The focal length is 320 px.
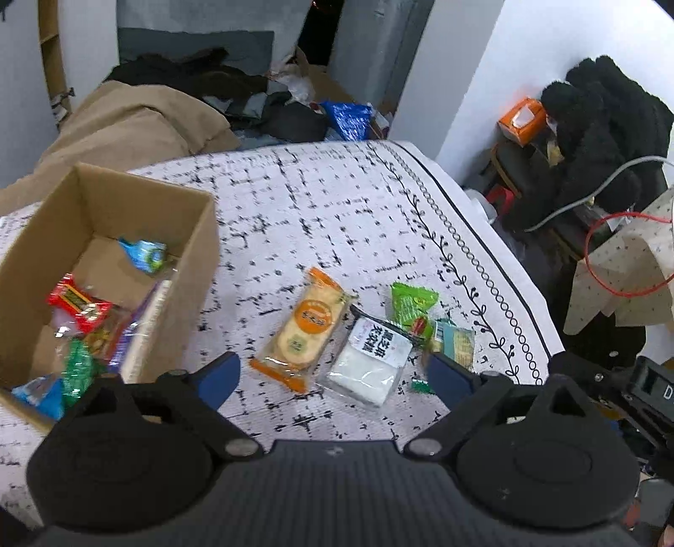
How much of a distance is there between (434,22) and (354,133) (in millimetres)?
482

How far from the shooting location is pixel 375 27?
0.909 metres

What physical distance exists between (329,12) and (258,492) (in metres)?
1.941

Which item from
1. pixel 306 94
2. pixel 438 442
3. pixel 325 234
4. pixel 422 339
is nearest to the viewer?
pixel 438 442

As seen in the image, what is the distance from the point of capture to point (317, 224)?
33.6 cm

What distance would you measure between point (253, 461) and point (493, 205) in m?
0.823

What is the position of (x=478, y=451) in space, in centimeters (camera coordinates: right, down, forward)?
(3.1, 3.6, 5.3)

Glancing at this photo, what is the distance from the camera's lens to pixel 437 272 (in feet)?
1.071

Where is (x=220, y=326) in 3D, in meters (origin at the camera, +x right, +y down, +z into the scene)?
(-0.096, 0.041, 0.258)

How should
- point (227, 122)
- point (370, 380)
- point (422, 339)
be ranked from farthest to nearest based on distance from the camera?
point (227, 122)
point (422, 339)
point (370, 380)

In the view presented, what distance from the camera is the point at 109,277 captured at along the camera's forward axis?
241 millimetres

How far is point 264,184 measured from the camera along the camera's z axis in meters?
0.353

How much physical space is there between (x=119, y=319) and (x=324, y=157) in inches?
12.31

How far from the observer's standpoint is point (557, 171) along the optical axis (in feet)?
1.705

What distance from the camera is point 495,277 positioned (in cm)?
32.5

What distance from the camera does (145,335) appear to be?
186 millimetres

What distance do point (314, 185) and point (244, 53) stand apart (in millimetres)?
1501

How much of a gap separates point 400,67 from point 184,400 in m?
1.316

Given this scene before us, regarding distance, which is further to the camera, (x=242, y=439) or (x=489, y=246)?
(x=489, y=246)

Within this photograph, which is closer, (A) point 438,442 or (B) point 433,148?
(A) point 438,442

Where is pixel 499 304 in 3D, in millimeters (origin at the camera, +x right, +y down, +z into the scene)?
(183, 27, 305)

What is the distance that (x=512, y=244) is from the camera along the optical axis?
671 millimetres

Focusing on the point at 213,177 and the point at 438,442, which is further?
the point at 213,177
